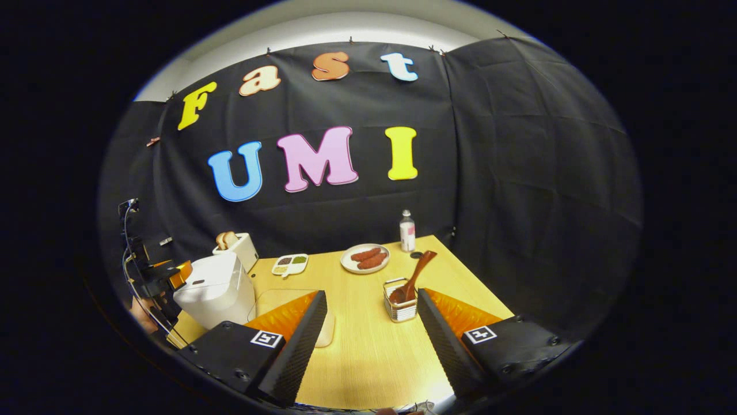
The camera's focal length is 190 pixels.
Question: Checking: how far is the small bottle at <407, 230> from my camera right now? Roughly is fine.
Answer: Roughly 74 cm from the viewpoint.

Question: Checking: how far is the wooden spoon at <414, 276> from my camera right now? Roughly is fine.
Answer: Roughly 43 cm from the viewpoint.

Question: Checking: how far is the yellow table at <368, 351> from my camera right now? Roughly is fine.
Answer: Roughly 32 cm from the viewpoint.

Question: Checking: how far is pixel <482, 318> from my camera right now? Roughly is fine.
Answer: Roughly 8 cm from the viewpoint.

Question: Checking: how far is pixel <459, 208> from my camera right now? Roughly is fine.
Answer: Roughly 104 cm from the viewpoint.

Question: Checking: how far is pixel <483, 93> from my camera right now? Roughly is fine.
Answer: Roughly 64 cm from the viewpoint.

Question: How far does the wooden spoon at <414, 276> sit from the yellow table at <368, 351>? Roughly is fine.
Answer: roughly 25 cm

